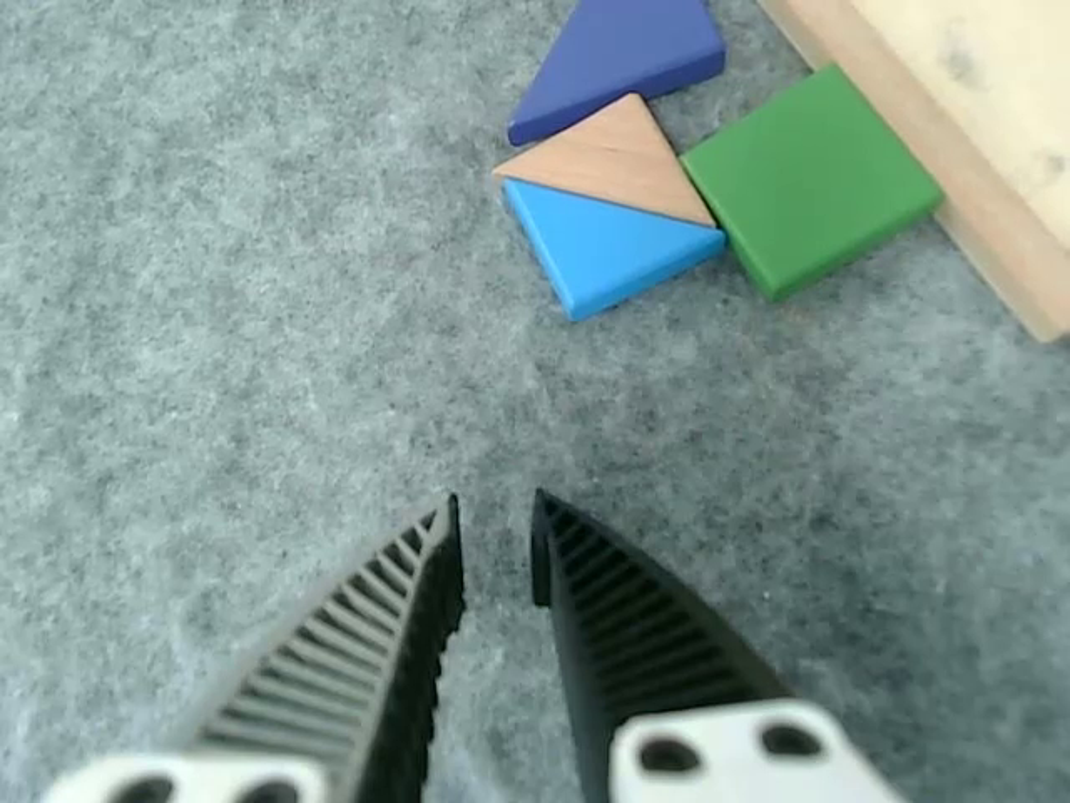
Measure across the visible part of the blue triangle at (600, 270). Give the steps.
Physical size ≈ 2.3 cm
Opposite edges: (590, 314), (616, 204)
Apparent size = √((616 − 590)² + (314 − 204)²) = 113 px
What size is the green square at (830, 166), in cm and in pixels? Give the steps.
Physical size ≈ 3.6 cm
Opposite edges: (727, 231), (890, 129)
Apparent size = √((890 − 727)² + (231 − 129)²) = 192 px
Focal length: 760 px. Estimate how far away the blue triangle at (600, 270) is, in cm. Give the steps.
Depth = focal length × physical size / apparent size = 760 × 2.3 / 113 = 15.5 cm
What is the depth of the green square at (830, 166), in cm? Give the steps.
Depth = focal length × physical size / apparent size = 760 × 3.6 / 192 = 14.2 cm
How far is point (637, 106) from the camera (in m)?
0.16
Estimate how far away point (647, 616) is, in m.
0.10
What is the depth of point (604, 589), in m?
0.10
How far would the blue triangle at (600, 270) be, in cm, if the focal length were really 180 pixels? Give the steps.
Depth = focal length × physical size / apparent size = 180 × 2.3 / 113 = 3.7 cm
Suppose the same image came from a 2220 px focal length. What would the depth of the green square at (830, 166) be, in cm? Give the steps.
Depth = focal length × physical size / apparent size = 2220 × 3.6 / 192 = 41.6 cm
